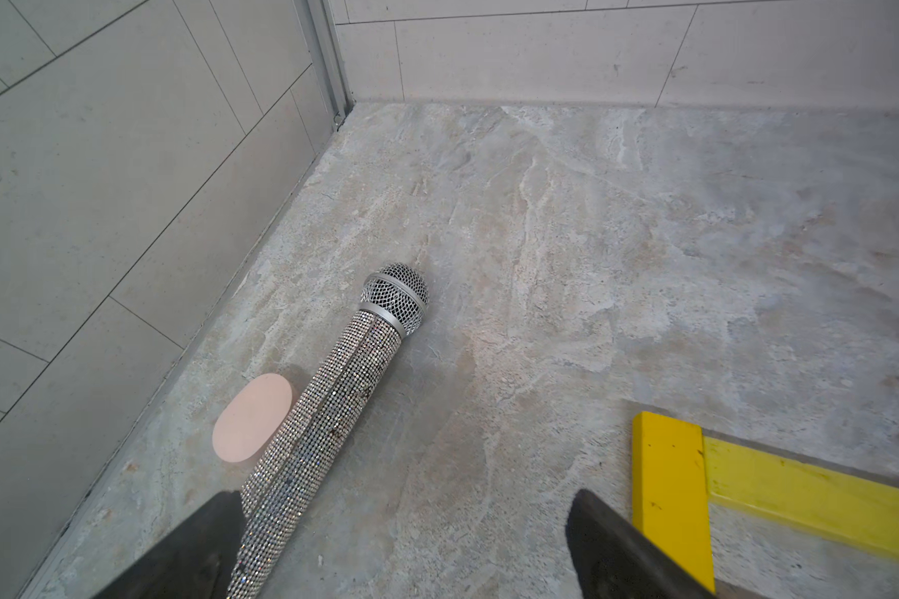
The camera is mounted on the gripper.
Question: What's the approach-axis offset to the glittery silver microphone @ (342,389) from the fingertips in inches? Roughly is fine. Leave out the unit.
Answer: 4

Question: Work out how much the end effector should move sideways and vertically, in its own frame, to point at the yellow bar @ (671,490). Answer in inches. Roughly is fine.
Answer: 5 to the right / 3 down

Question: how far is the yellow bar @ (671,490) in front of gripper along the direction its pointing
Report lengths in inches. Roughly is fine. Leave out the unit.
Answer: 2

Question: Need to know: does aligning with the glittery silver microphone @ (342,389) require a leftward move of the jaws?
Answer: yes

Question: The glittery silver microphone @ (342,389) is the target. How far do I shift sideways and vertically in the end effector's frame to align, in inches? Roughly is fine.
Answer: 1 to the left / 2 down

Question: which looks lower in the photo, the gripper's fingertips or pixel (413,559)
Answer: pixel (413,559)

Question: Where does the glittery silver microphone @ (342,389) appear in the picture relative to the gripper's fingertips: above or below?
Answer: above

